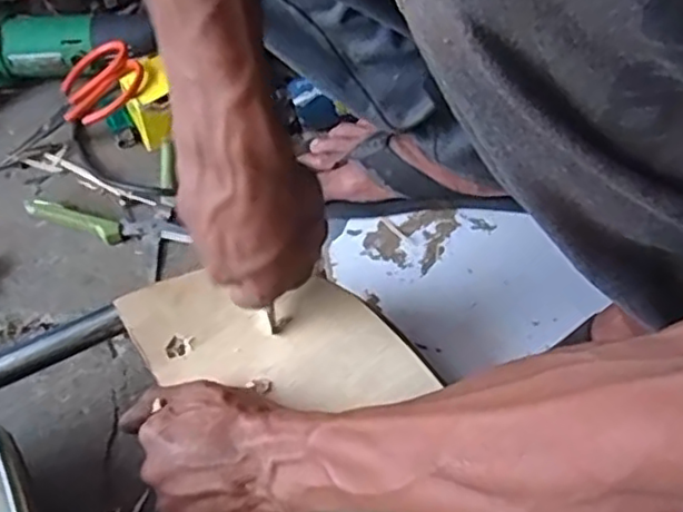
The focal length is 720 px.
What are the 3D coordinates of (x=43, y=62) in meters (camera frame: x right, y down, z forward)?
(-0.318, -0.205, 0.771)

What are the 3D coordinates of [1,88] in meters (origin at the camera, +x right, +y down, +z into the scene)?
(-0.374, -0.184, 0.792)

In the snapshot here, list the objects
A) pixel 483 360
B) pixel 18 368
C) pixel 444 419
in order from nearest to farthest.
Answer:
pixel 444 419
pixel 18 368
pixel 483 360

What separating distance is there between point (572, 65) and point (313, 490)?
0.260 m

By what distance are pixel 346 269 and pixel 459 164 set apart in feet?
0.394

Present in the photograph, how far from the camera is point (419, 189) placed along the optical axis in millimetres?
595

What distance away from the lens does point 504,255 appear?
0.578 metres

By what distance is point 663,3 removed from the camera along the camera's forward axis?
180 mm

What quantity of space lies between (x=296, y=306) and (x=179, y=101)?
179 millimetres

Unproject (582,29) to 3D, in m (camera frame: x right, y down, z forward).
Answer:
(0.060, -0.056, 0.188)

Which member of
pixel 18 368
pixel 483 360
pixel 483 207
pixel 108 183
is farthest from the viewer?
pixel 108 183

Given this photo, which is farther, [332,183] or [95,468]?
[332,183]

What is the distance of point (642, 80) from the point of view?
0.202 meters

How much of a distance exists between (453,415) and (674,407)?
9.6 centimetres

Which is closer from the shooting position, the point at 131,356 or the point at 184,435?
the point at 184,435

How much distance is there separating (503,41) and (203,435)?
0.294 metres

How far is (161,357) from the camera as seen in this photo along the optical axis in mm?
472

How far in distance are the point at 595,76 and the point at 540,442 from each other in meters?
0.143

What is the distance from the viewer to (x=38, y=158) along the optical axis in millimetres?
709

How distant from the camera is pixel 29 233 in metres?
0.640

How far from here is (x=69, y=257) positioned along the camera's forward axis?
0.615 m

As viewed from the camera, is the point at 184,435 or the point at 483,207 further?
the point at 483,207

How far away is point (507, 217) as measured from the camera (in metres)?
0.598
